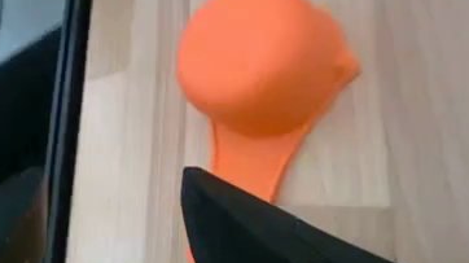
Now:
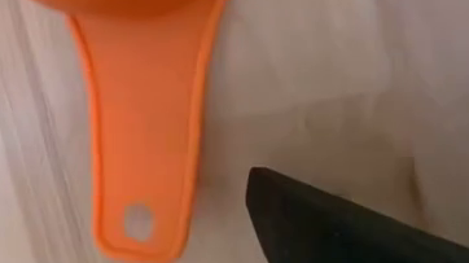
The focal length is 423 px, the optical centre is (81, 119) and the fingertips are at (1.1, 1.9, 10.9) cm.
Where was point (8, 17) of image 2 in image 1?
[177, 123]
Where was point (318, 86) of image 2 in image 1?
[346, 198]
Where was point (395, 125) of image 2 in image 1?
[388, 230]
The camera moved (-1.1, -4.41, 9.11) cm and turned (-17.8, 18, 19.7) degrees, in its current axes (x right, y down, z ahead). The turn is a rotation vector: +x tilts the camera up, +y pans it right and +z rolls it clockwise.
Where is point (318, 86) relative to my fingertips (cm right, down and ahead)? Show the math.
Match in image 1: (346, 198)
Lens distortion: small
With the camera's turn undone = (346, 198) rotated by (17.8, -18, -19.7) degrees = (180, 3)
Disparity in x = 180 − 318 = -138 px
Pixels from centre = 180 − 81 = 99 px
Depth = (focal length × move right − pixels from centre × move ahead) ÷ disparity = (423 × (-1.1) − 99 × 9.11) ÷ (-138) = (-465.3 − 901.89) ÷ (-138) = -1367.19 ÷ (-138) = 9.9 cm
Right of the camera = (x − centre x) × depth ÷ focal length = (318 − 81) × 9.9 ÷ 423 = 5.5 cm
Down from the camera = (y − centre y) × depth ÷ focal length = (86 − 119) × 9.9 ÷ 423 = -0.8 cm
From the fingertips = (right, down, depth) − fingertips = (5.5, -0.8, 9.9) − (1.1, 1.9, 10.9) = (4.4, -2.7, -1.0) cm
Between the fingers? no
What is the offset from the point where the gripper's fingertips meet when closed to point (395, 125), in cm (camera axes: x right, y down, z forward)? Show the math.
Match in image 1: (388, 230)
Lens distortion: small
With the camera's turn undone = (388, 230) rotated by (17.8, -18, -19.7) degrees = (215, 19)
Disparity in x = 215 − 395 = -180 px
Pixels from centre = 215 − 81 = 134 px
Depth = (focal length × move right − pixels from centre × move ahead) ÷ disparity = (423 × (-1.1) − 134 × 9.11) ÷ (-180) = (-465.3 − 1220.74) ÷ (-180) = -1686.04 ÷ (-180) = 9.4 cm
Right of the camera = (x − centre x) × depth ÷ focal length = (395 − 81) × 9.4 ÷ 423 = 7.0 cm
Down from the camera = (y − centre y) × depth ÷ focal length = (125 − 119) × 9.4 ÷ 423 = 0.1 cm
From the fingertips = (right, down, depth) − fingertips = (7.0, 0.1, 9.4) − (1.1, 1.9, 10.9) = (5.9, -1.8, -1.5) cm
Between the fingers? no
